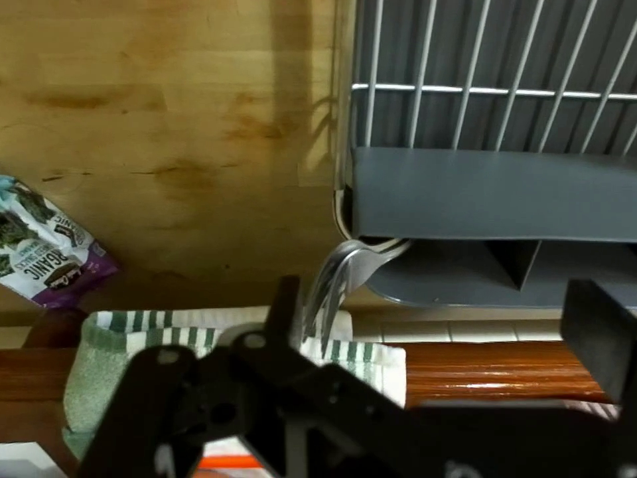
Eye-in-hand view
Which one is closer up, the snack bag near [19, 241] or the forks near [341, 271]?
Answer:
The forks.
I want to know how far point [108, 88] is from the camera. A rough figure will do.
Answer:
0.36m.
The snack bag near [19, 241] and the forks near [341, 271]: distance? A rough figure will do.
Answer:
0.31m.
